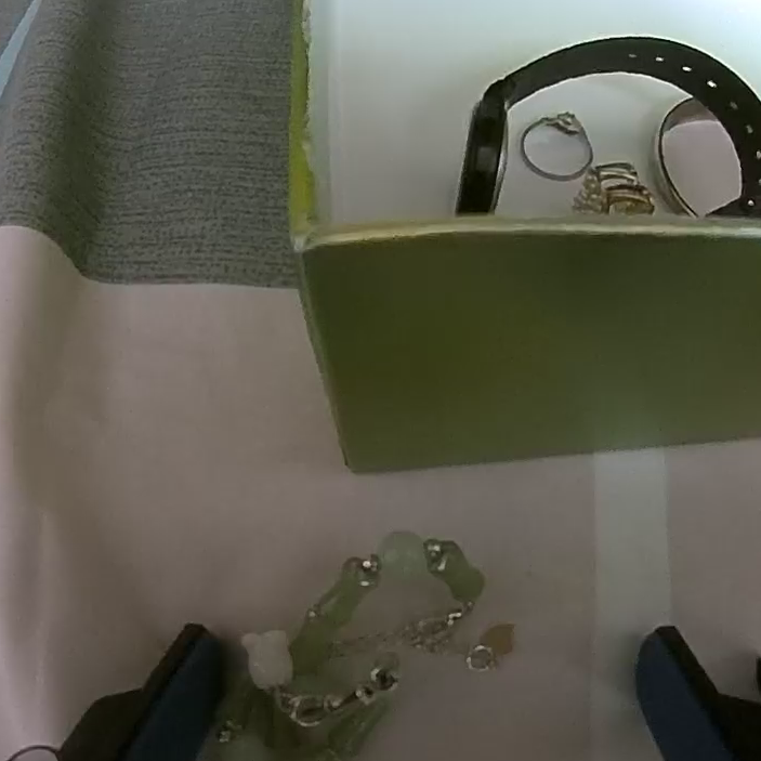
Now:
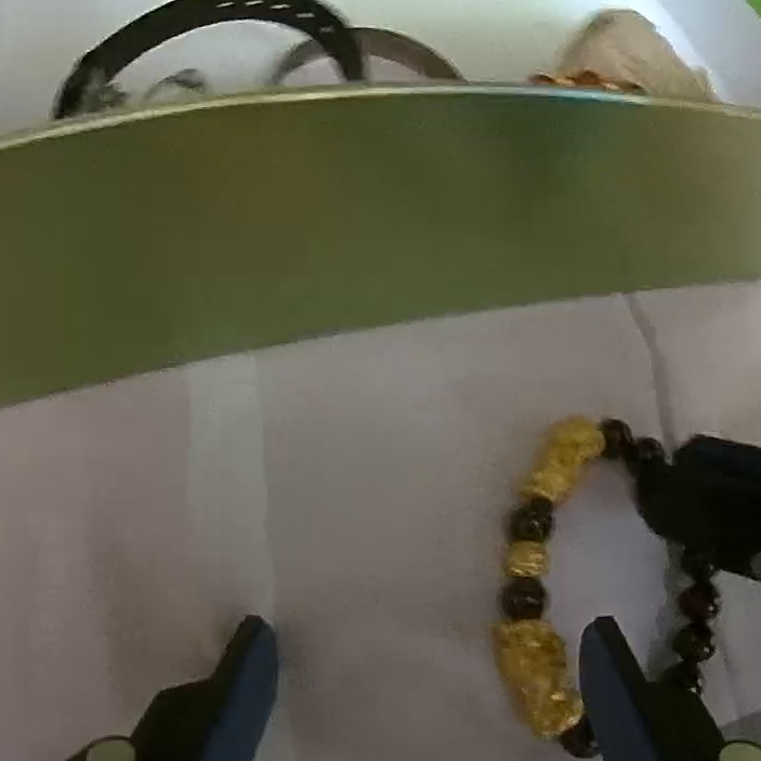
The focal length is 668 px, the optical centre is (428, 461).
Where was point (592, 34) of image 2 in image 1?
out of view
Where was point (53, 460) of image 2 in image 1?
[442, 544]
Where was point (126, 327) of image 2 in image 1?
[565, 420]
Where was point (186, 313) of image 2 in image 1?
[631, 414]
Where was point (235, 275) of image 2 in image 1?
[701, 388]
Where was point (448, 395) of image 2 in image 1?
out of view
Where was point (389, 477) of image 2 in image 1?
out of view
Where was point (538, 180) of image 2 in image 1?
out of view
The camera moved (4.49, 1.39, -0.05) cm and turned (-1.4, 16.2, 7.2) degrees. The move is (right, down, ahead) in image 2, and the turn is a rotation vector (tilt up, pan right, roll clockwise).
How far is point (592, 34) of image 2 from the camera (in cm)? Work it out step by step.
Match in image 1: out of view, so can't triangulate
Estimated depth ≈ 16.0 cm
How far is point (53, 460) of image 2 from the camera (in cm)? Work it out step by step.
Match in image 1: (442, 544)
Lens distortion: too large to triangulate
Estimated depth ≈ 11.7 cm
